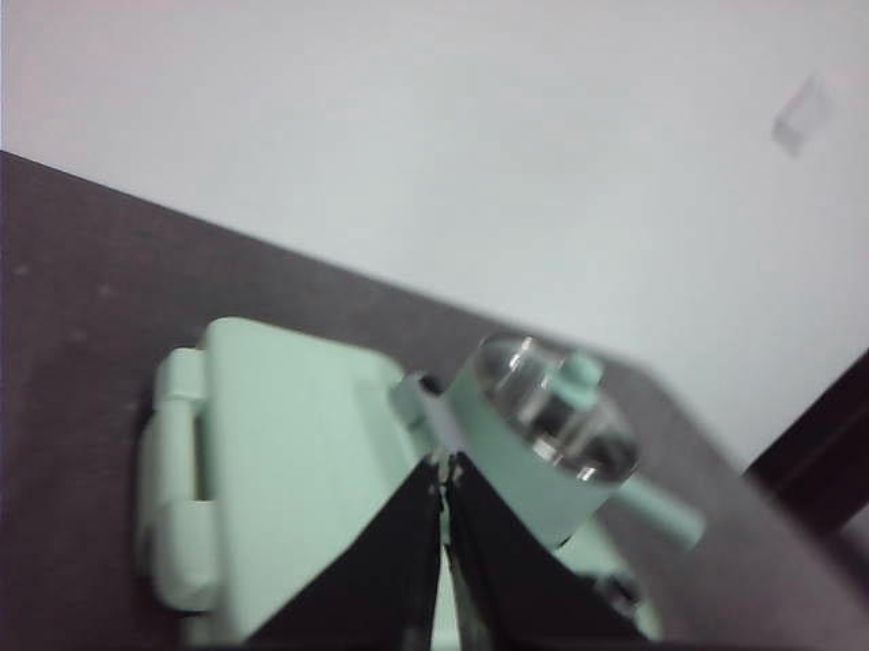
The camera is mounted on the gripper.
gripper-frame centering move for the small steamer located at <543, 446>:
69 millimeters right; 158 millimeters down
